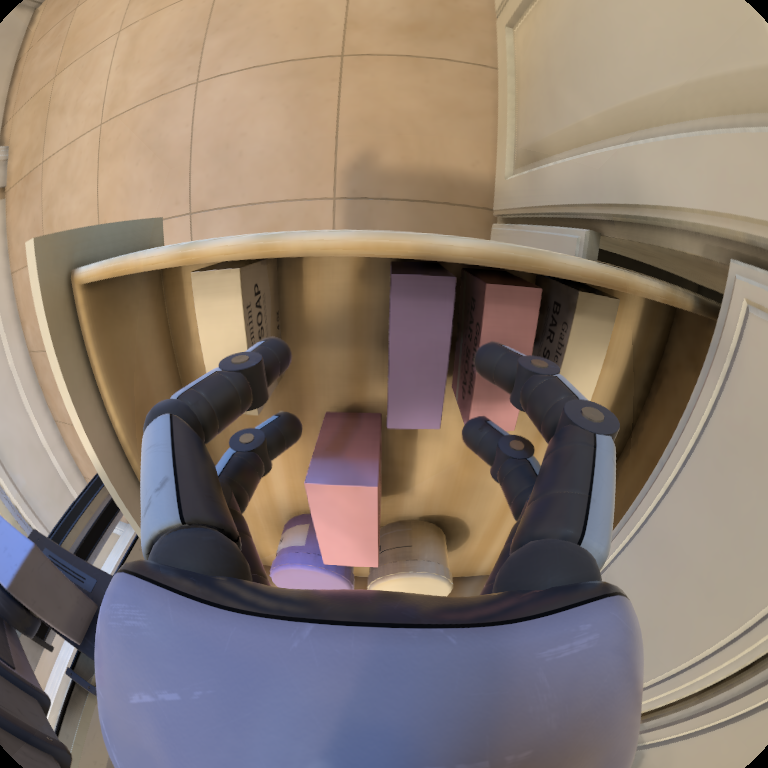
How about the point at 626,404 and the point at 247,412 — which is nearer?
the point at 247,412

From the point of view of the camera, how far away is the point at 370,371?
9.21 inches

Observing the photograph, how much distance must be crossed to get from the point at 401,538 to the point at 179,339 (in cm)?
27.5

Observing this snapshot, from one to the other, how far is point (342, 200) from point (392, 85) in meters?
0.272

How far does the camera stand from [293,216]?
1.840 feet

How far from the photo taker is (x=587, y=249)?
0.672ft

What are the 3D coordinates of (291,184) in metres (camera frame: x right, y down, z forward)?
(-0.184, -0.397, 0.529)

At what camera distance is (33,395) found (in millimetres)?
738

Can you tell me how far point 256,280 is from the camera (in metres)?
0.166

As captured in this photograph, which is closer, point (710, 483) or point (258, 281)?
point (710, 483)

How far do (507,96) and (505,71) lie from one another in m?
0.050

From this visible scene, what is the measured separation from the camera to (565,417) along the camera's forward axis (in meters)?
0.074

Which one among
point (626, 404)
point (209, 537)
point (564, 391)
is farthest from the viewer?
point (626, 404)

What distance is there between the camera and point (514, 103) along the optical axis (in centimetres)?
29.0

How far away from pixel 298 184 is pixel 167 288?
1.502ft

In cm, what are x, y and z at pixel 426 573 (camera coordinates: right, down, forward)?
(3.9, 17.4, 25.5)

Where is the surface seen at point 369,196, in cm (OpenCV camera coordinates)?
(-2.8, -36.4, 54.3)

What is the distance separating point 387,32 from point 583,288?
0.694m

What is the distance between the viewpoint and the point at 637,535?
130mm

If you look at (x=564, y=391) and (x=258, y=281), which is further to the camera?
(x=258, y=281)

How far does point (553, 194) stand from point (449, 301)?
8.25 inches

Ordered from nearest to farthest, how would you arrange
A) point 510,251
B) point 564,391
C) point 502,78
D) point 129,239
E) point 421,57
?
1. point 564,391
2. point 510,251
3. point 129,239
4. point 502,78
5. point 421,57

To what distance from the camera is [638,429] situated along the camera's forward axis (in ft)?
0.818
